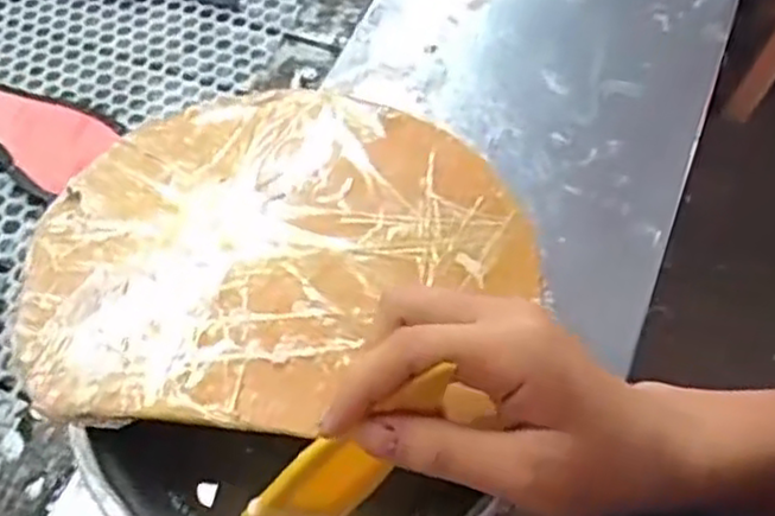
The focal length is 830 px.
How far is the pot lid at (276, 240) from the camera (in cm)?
40.6
